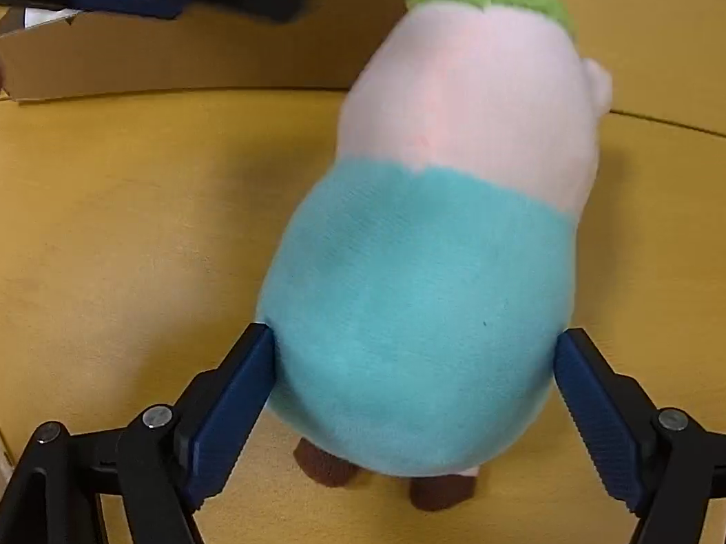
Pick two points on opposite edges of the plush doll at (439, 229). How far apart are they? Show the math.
Real span ~ 8.3 cm
Edge pixels: (310, 190), (575, 270)
Apparent span = sqrt((575 - 310)**2 + (270 - 190)**2) = 277 px
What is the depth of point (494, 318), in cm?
10.1
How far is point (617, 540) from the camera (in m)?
0.127
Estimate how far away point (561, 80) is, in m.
0.128
